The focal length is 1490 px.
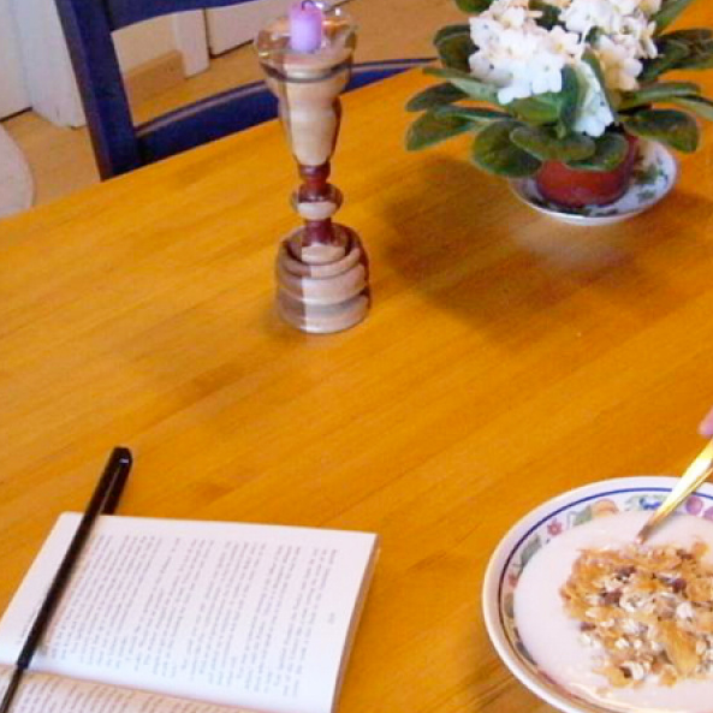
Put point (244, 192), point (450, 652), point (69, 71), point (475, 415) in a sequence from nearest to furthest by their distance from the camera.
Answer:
1. point (450, 652)
2. point (475, 415)
3. point (244, 192)
4. point (69, 71)

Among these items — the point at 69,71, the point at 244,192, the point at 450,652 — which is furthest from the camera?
the point at 69,71

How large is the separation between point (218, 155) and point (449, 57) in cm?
27

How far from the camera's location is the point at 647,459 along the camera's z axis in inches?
42.5

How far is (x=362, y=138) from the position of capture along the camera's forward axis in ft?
4.64

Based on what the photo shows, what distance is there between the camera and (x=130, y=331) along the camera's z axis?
1.22 metres

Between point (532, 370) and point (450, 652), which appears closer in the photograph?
point (450, 652)

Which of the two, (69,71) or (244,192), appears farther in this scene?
(69,71)

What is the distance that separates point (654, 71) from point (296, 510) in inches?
18.4

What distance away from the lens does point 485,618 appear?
94 centimetres

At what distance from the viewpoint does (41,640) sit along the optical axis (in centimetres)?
95

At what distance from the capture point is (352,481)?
1078 mm

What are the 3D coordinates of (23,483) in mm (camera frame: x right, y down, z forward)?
(-241, 93, 1089)

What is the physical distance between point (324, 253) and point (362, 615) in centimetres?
32

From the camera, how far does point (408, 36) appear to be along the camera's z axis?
311 cm

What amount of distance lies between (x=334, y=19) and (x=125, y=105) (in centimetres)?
40

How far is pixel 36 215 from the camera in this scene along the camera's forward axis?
134 centimetres

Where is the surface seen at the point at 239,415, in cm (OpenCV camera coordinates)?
(-9, 5, 114)

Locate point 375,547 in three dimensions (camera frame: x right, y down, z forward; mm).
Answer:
(13, 129, 1003)

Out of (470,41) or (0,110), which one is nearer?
(470,41)

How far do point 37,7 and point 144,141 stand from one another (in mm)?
1366

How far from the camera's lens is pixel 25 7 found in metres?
2.80

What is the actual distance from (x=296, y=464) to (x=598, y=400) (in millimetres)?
236
